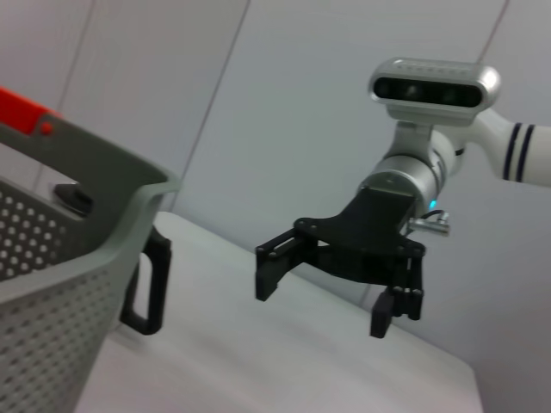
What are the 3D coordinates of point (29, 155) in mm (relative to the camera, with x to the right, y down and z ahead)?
(-176, -40, 388)

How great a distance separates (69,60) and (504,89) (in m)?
0.611

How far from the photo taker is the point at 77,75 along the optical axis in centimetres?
59.1

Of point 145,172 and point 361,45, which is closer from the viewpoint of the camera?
point 145,172

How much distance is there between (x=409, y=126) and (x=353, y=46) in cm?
41.9

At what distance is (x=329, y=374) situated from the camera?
60.8 centimetres

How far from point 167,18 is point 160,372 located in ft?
1.582

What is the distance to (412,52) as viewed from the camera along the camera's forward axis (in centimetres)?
82.8

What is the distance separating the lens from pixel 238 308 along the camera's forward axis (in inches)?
26.69

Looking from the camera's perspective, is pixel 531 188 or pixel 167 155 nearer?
pixel 531 188

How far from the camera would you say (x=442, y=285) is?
84.8 cm

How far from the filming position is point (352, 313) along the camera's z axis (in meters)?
0.840

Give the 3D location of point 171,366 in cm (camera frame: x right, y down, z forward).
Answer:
(-9.2, 14.7, 49.5)

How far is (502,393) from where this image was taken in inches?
32.95

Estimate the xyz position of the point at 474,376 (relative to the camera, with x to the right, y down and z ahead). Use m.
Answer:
(0.326, 0.266, 0.844)

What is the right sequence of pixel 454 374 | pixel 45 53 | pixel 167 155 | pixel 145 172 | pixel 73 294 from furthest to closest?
pixel 167 155 → pixel 454 374 → pixel 45 53 → pixel 145 172 → pixel 73 294

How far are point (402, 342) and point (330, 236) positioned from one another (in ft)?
1.597

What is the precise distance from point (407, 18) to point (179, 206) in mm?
503

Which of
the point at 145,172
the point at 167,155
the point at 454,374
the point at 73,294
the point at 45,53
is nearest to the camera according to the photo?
the point at 73,294

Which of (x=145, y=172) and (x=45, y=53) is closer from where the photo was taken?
(x=145, y=172)

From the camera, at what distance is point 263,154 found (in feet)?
3.002

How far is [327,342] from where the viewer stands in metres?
0.691

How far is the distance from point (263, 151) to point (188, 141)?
0.141 meters
